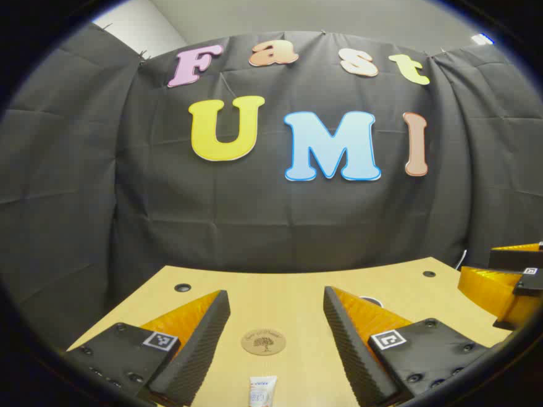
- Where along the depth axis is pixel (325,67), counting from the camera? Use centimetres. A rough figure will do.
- That's 77 cm.
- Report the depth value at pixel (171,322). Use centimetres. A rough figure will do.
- The depth is 8 cm.
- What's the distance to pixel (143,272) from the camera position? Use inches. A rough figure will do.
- It's 33 in away.
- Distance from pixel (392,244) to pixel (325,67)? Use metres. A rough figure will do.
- I'd say 1.08 m.
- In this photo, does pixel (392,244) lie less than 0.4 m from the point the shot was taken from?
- no
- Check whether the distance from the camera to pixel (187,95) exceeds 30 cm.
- yes
